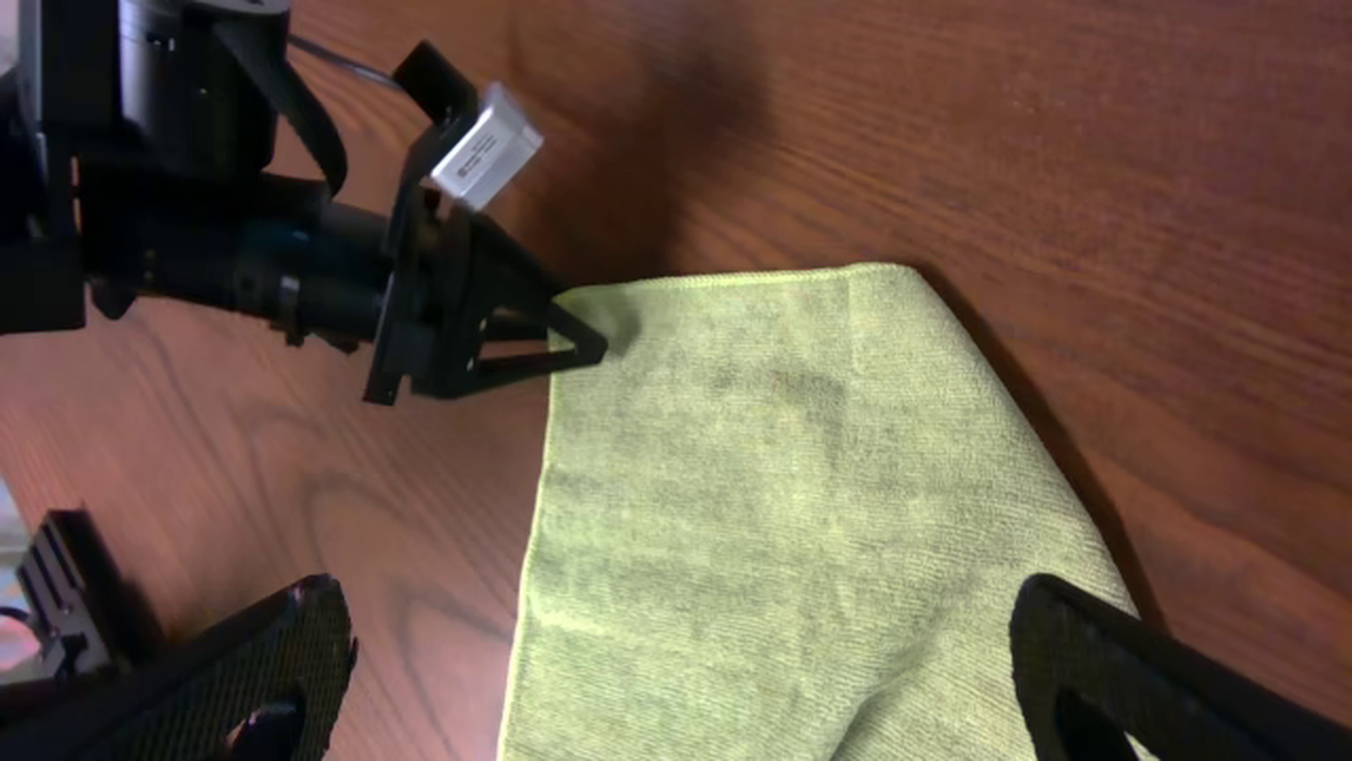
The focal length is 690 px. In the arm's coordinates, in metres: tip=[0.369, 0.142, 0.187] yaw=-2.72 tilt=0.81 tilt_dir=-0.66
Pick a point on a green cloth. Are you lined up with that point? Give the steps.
Green cloth: at (810, 506)
Where the gripper would land if lowered vertically: (897, 588)
Gap right in the picture ≈ -0.033 m
Gap up in the picture ≈ 0.032 m
Picture right, in the arm's axes = (cos(yaw), sin(yaw)) = (cos(-2.72), sin(-2.72)) = (-0.912, -0.409)
Picture up, in the arm's axes = (-sin(yaw), cos(yaw)) = (0.409, -0.912)
Move = gap right × picture right + gap up × picture up = -0.033 × (-0.912, -0.409) + 0.032 × (0.409, -0.912) = (0.043, -0.016) m
Goal = tip + move = (0.369, 0.142) + (0.043, -0.016) = (0.412, 0.126) m
Distance to move = √(0.043² + (-0.016)²) = 0.046 m
Lined up (within 0.02 m)? 0.046 ≥ 0.02, so no
